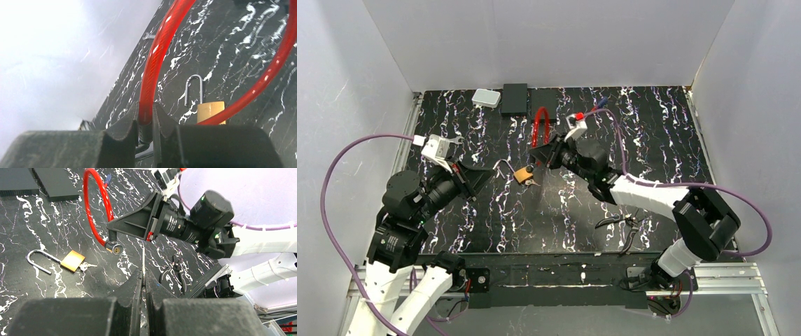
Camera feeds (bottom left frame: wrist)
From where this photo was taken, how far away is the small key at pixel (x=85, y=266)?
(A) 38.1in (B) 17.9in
(B)
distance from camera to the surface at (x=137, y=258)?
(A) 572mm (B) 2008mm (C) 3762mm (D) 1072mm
(A)
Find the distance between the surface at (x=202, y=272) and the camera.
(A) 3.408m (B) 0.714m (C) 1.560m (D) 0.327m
(B)
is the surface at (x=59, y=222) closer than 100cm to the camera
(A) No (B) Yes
(B)
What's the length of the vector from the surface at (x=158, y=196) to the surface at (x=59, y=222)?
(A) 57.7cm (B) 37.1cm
(B)
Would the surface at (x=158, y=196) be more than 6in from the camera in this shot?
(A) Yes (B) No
(A)
